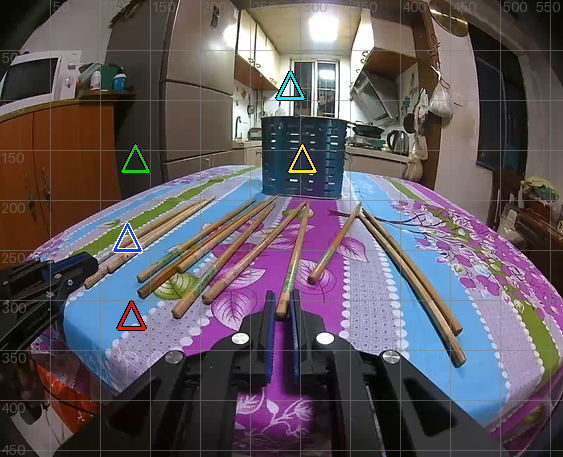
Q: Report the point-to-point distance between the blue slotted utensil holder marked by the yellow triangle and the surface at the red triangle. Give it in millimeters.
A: 327 mm
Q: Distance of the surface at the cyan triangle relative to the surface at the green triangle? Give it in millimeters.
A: 3068 mm
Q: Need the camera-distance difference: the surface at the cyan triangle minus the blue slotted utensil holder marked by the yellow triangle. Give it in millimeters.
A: 2496 mm
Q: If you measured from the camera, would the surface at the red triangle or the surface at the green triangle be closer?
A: the surface at the red triangle
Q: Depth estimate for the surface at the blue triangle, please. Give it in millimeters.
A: 222 mm
